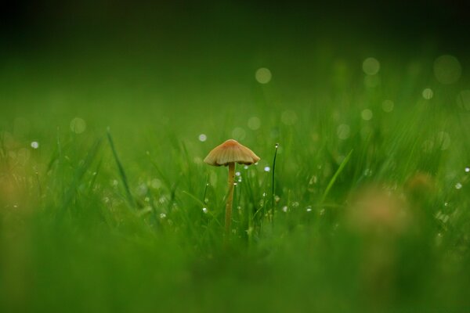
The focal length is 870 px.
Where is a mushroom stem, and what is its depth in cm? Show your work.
Location: (229, 199)
Edges: (227, 239), (232, 162)
Size in the image = √((232 - 227)² + (239 - 162)²) = 77 px
True size ≈ 3.1 cm
Depth = focal length × true size / size in the image = 870 × 3.1 / 77 = 35.0 cm
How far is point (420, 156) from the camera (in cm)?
39.2
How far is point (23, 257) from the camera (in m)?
0.30
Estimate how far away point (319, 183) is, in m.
0.39
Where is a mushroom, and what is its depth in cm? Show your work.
Location: (229, 160)
Edges: (226, 237), (232, 139)
Size in the image = √((232 - 226)² + (237 - 139)²) = 98 px
True size ≈ 4.0 cm
Depth = focal length × true size / size in the image = 870 × 4.0 / 98 = 35.5 cm
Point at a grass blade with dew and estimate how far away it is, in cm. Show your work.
Location: (273, 183)
Edges: (272, 224), (276, 143)
Size in the image = √((276 - 272)² + (224 - 143)²) = 81 px
True size ≈ 3.4 cm
Depth = focal length × true size / size in the image = 870 × 3.4 / 81 = 36.5 cm
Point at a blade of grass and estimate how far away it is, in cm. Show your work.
Location: (121, 171)
Edges: (107, 129), (134, 208)
Size in the image = √((134 - 107)² + (208 - 129)²) = 83 px
True size ≈ 3.6 cm
Depth = focal length × true size / size in the image = 870 × 3.6 / 83 = 37.7 cm
